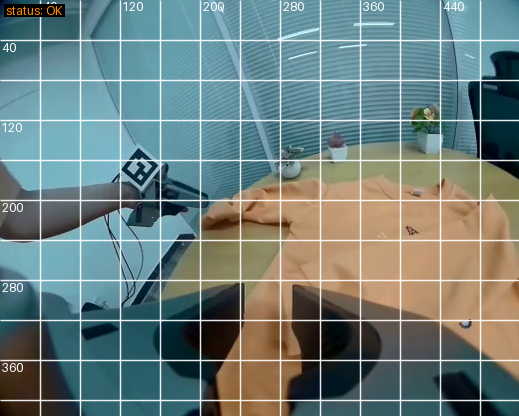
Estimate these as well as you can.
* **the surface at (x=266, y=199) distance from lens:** 357mm.
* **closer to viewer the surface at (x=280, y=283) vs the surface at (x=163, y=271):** The surface at (x=280, y=283).
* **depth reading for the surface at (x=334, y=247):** 196mm.
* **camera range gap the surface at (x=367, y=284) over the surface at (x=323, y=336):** 58mm.
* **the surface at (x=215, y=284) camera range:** 225mm.
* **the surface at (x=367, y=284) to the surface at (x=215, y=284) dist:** 215mm.
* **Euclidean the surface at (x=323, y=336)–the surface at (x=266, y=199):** 308mm.
